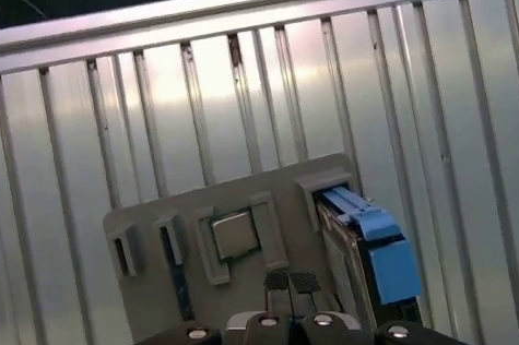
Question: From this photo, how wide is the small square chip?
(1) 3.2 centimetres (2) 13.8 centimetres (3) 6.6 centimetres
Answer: 1

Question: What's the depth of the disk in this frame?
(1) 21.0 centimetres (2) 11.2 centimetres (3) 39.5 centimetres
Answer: 1

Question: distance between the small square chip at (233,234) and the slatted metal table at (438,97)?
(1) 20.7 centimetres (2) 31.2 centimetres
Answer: 1

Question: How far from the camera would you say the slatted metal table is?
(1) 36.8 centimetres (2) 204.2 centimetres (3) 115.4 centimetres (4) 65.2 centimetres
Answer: 1

